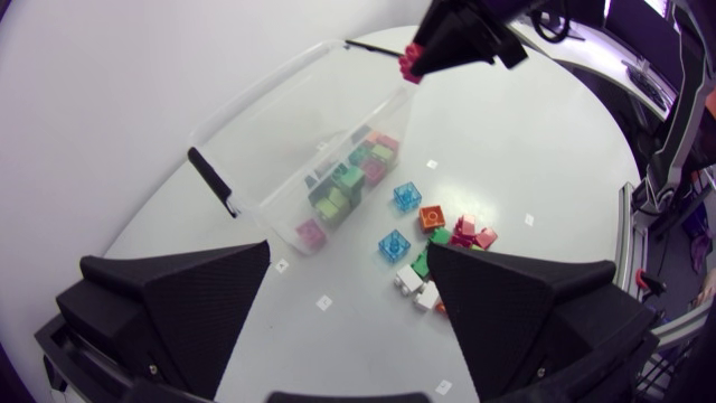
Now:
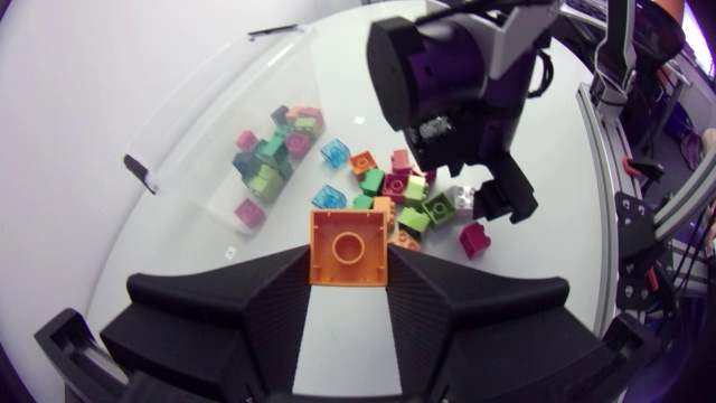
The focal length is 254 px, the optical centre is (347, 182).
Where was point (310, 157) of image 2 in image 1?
[380, 189]
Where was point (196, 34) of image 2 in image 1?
[275, 12]
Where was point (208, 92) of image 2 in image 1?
[291, 93]
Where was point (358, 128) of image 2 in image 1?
[430, 172]
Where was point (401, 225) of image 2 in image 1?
hidden
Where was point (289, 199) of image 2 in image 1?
[352, 229]
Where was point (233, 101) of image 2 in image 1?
[344, 142]
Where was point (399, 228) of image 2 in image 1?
hidden
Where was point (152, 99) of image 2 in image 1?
[215, 69]
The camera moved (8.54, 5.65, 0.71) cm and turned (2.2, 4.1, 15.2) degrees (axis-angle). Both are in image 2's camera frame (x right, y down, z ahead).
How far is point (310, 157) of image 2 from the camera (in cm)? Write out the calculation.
In image 1: (380, 189)
Lens distortion: small
Without the rotation = (380, 189) rotated by (-2.2, -4.1, -15.2) degrees = (364, 192)
Shift in x = 364 - 310 = 54 px
Pixels from centre = 364 - 347 = 17 px
Depth = (focal length · move right - pixels from centre · move ahead) / shift = (254 · 8.54 - 17 · 0.71) / 54 = (2169.16 - 12.07) / 54 = 2157.09 / 54 = 39.9 cm
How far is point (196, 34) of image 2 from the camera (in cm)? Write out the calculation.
In image 1: (275, 12)
Lens distortion: too large to triangulate
Depth ≈ 50.7 cm
